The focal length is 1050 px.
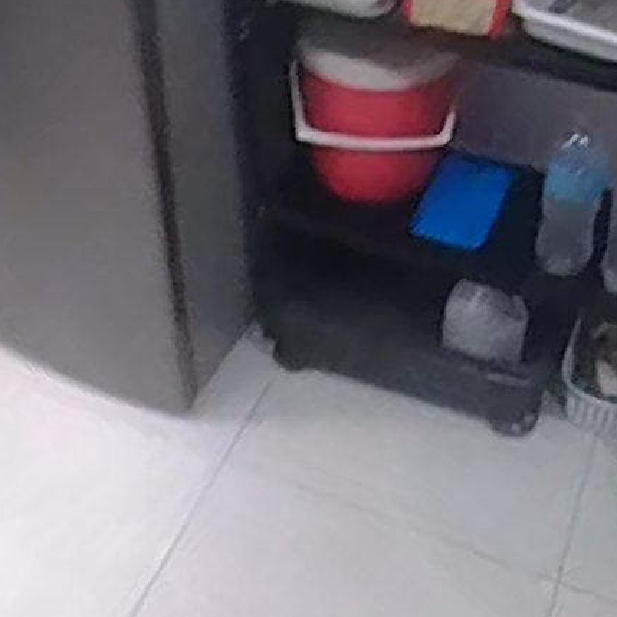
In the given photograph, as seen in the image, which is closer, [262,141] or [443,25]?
[443,25]

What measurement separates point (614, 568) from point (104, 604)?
80.2 centimetres

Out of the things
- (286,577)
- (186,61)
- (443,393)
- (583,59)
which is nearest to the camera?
(583,59)

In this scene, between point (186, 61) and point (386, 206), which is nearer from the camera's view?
point (186, 61)

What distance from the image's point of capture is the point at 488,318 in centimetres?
182.2

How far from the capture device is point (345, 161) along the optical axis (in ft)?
5.72

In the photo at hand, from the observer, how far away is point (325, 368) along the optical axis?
1975 millimetres

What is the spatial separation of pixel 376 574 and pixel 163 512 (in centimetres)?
35.4

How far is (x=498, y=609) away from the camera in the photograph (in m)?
1.73

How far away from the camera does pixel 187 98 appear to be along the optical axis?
1611 mm

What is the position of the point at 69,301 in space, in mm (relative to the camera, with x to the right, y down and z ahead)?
(-432, -17, 1929)

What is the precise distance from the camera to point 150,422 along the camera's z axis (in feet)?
6.15

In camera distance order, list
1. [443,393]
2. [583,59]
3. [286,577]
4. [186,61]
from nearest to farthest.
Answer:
[583,59]
[186,61]
[286,577]
[443,393]

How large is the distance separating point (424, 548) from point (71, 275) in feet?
2.52

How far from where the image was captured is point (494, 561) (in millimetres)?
1761

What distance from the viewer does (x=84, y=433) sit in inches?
72.86

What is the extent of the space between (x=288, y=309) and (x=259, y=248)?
0.14 meters

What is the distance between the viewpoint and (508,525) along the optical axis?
1787 mm

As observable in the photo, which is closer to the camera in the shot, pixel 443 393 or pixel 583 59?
pixel 583 59

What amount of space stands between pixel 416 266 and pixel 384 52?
41.7 centimetres

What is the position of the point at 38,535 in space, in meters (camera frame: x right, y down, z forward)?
(-0.431, 0.355, 1.763)

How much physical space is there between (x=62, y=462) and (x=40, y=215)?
1.378ft

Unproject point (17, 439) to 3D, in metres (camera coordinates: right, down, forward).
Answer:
(-0.499, 0.218, 1.872)
